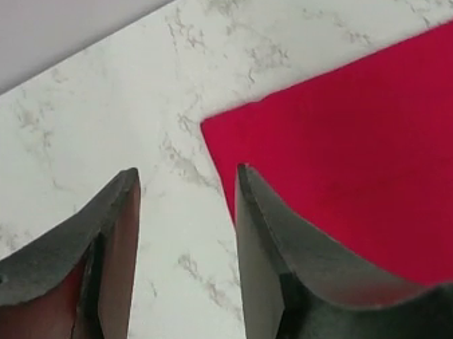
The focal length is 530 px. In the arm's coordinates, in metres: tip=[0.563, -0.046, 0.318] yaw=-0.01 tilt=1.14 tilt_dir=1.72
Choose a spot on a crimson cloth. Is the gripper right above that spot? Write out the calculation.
Crimson cloth: pixel (449, 154)
Going straight down, the gripper lands at: (311, 217)
Gap right in the picture ≈ 0.109 m
Gap up in the picture ≈ 0.046 m
Picture right, in the arm's axes = (cos(yaw), sin(yaw)) = (cos(-0.01), sin(-0.01)) = (1.000, -0.010)
Picture up, in the arm's axes = (-sin(yaw), cos(yaw)) = (0.010, 1.000)
Move = gap right × picture right + gap up × picture up = 0.109 × (1.000, -0.010) + 0.046 × (0.010, 1.000) = (0.109, 0.045) m
Target = tip + move = (0.563, -0.046) + (0.109, 0.045) = (0.672, -0.001) m
Length of the move = √(0.109² + 0.045²) = 0.118 m
Lined up (within 0.02 m)? 0.118 ≥ 0.02, so no
